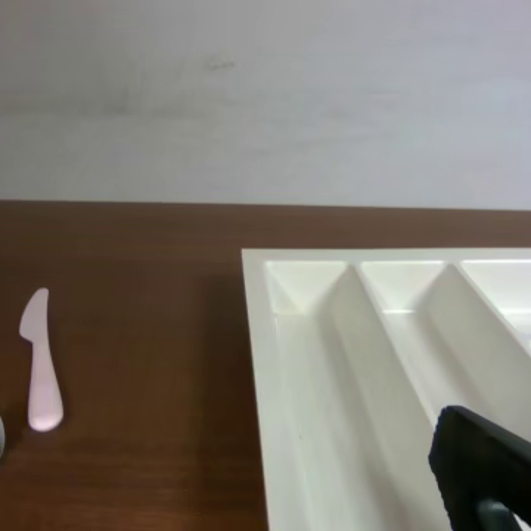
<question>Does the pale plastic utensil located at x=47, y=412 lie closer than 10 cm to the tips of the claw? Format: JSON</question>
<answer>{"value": false}</answer>
